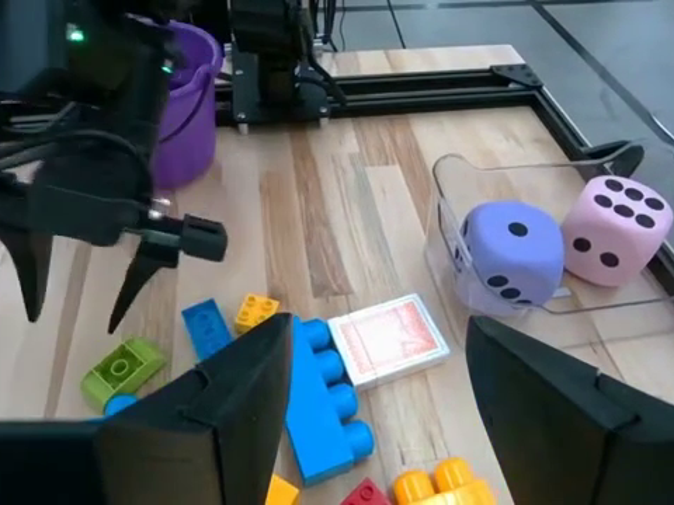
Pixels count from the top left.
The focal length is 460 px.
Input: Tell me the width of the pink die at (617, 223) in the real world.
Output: Around 8.3 cm across.
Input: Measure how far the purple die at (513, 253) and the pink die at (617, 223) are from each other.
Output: Close to 11.5 cm.
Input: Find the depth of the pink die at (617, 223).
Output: The depth is 41.2 cm.
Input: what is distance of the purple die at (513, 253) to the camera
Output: Roughly 38.0 cm.
